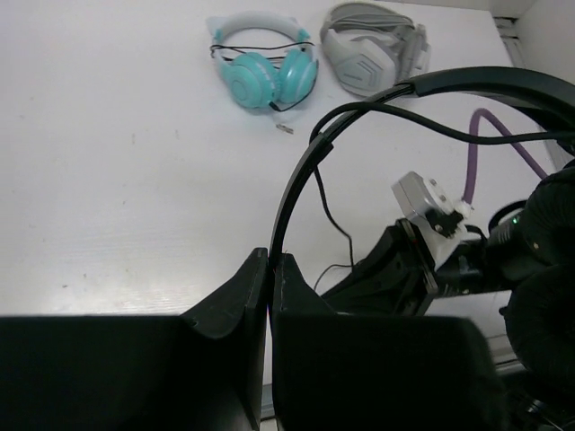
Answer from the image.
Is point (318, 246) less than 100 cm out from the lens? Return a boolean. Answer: true
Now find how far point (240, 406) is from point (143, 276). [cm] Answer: It comes to 44.5 cm.
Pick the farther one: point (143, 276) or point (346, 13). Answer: My answer is point (346, 13).
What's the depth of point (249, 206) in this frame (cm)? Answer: Roughly 53.6 cm from the viewpoint.
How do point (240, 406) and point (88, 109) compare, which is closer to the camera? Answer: That would be point (240, 406).
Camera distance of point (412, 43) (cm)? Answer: That's 59.0 cm.
